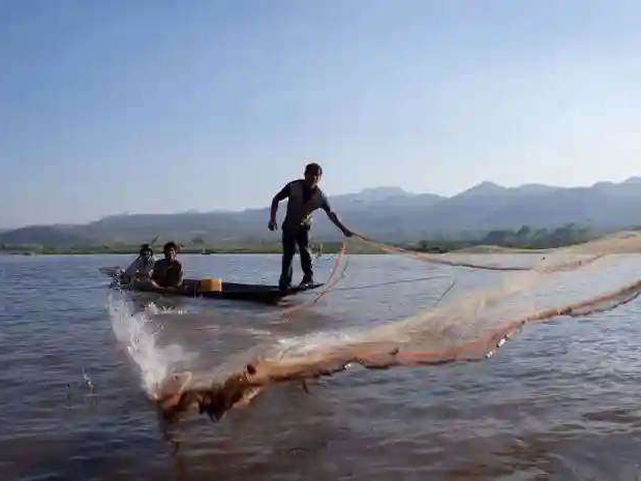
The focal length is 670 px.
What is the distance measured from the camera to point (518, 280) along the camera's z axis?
802cm

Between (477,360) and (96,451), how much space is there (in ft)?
13.7

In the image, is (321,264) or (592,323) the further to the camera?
(321,264)

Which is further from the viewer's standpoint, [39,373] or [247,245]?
[247,245]

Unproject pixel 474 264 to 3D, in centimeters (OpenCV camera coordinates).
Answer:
(210, 33, 916)

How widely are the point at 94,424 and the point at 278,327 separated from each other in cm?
488

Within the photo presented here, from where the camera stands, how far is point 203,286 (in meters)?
13.0

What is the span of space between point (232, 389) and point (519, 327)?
3290 millimetres

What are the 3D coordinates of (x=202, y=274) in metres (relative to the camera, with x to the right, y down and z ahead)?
(-4.81, 1.39, 27.64)

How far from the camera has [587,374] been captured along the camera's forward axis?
783cm

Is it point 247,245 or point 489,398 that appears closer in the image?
point 489,398

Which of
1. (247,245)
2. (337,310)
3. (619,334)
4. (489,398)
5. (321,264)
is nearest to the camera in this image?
(489,398)

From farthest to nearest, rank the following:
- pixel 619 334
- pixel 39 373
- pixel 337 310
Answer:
pixel 337 310 → pixel 619 334 → pixel 39 373

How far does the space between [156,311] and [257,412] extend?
675cm

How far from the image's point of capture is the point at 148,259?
14.9m

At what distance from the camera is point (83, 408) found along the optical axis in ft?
21.8

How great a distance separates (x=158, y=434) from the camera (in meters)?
5.73

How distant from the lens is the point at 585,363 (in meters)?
8.47

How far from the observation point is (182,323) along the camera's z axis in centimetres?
1151

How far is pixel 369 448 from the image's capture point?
5388 millimetres

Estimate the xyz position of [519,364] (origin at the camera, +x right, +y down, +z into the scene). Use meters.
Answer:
(2.48, 1.55, 8.34)

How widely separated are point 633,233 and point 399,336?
15.2 ft

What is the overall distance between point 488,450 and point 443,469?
0.56 metres
